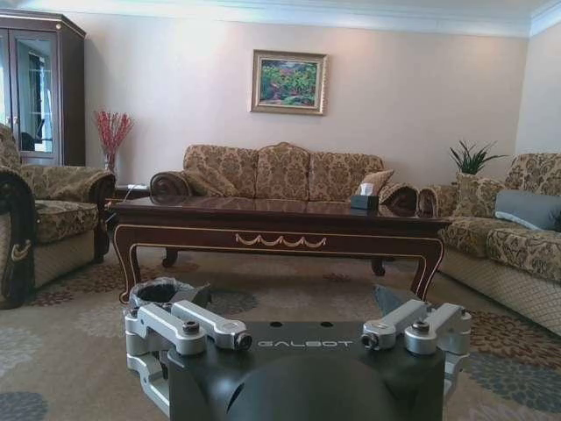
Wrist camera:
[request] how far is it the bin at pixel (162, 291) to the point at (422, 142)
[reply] 3.33 metres
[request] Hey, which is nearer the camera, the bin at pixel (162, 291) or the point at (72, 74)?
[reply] the bin at pixel (162, 291)
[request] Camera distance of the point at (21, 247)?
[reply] 1.59 metres
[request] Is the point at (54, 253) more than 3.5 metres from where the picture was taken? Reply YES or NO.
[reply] NO
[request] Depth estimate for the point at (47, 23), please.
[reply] 3.11 metres
